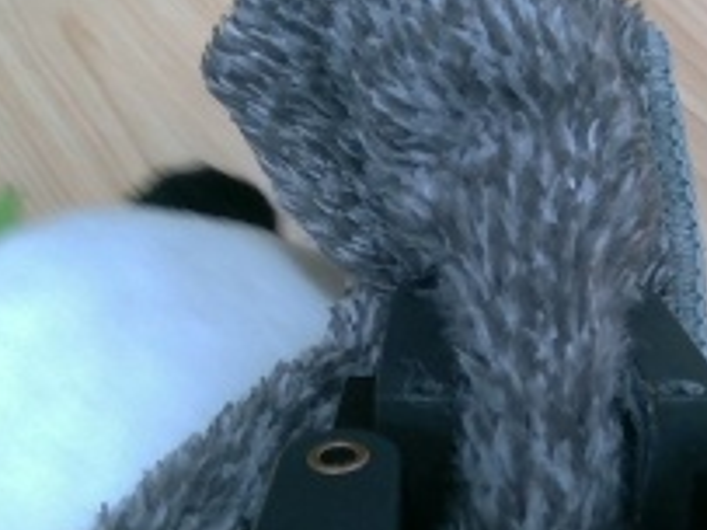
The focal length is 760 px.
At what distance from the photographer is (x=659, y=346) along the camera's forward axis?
0.252 ft

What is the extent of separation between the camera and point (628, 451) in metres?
0.07

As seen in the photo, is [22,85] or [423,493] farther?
[22,85]

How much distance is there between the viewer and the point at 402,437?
2.92 inches

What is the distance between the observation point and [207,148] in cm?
24.6

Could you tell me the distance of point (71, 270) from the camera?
133mm

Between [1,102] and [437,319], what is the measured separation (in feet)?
0.74

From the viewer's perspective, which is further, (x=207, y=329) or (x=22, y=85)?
(x=22, y=85)

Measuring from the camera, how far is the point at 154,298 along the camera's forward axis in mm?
113

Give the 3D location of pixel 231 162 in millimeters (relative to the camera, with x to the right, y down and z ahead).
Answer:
(-36, -31, 242)

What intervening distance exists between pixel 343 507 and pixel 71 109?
0.744 feet

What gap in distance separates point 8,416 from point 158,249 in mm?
33

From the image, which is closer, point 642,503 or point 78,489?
point 642,503

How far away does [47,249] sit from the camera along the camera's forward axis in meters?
0.14

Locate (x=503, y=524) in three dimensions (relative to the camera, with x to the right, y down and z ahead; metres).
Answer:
(0.014, 0.024, 0.069)

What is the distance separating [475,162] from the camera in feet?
0.26

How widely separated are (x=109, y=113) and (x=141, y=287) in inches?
6.19

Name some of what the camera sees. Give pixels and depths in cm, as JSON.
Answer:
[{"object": "grey fuzzy cloth", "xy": [489, 203], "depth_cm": 7.8}, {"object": "panda", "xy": [19, 381], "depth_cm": 12.3}]
